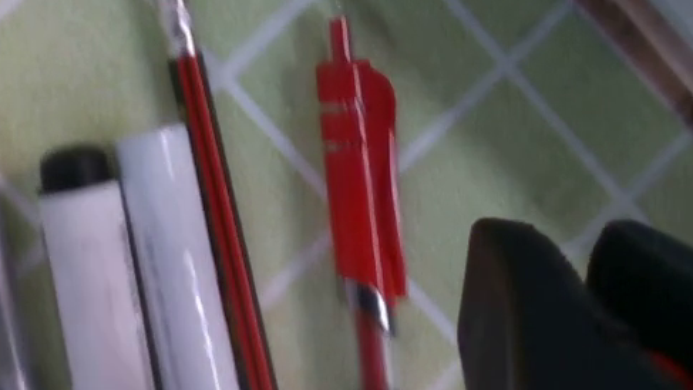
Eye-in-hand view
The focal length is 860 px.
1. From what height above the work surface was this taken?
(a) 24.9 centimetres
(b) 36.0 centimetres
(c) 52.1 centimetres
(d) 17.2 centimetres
d
